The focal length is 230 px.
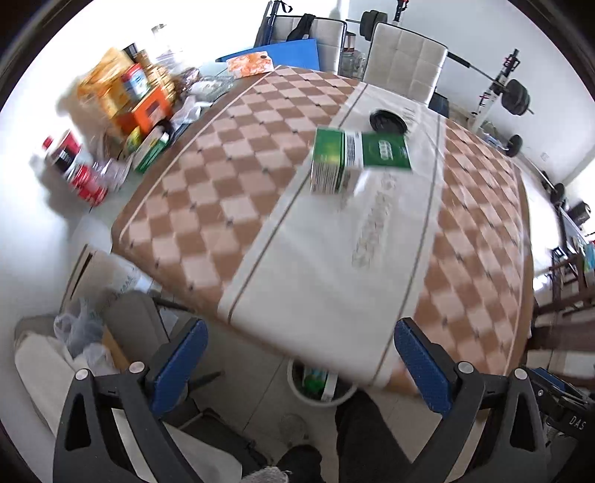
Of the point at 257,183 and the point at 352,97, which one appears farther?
the point at 352,97

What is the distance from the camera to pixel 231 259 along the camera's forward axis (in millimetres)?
332

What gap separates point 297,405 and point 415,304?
84.5 cm

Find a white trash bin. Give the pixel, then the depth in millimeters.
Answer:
(322,386), 743 millimeters

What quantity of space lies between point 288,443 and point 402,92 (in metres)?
1.95

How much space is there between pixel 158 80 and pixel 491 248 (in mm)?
870

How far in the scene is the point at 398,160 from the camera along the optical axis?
29.6cm

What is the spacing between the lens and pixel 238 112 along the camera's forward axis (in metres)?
0.46

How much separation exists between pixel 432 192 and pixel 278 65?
0.62 metres

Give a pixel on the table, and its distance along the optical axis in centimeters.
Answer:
(208, 208), 36.4 centimeters

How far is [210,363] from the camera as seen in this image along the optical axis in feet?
3.03

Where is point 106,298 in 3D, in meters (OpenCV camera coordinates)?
(-0.713, 0.174, 0.606)

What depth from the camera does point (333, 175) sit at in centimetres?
33.3

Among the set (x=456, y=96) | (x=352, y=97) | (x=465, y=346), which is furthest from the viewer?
(x=456, y=96)

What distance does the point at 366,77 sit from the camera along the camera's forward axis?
1.00m

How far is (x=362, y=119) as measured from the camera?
0.46 metres

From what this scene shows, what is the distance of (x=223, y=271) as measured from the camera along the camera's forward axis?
32.6cm

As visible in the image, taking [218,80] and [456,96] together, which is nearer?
[218,80]

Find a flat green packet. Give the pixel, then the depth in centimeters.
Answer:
(387, 151), 30.3 centimeters

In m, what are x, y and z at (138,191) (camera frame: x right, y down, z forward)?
(-0.340, -0.127, 0.384)

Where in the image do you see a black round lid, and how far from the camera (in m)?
[387, 121], 0.432 m
